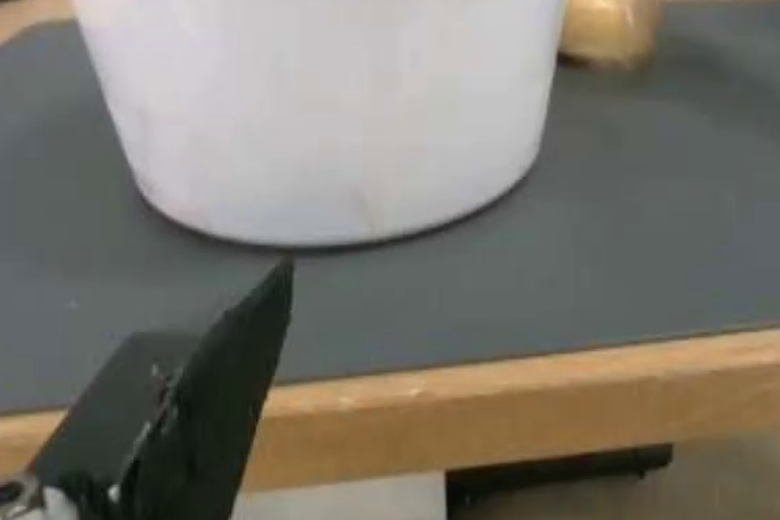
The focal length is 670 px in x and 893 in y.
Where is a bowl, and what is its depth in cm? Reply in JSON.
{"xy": [315, 40], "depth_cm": 20.8}
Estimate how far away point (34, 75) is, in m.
0.398
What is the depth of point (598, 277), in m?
0.243
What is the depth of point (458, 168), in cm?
25.1
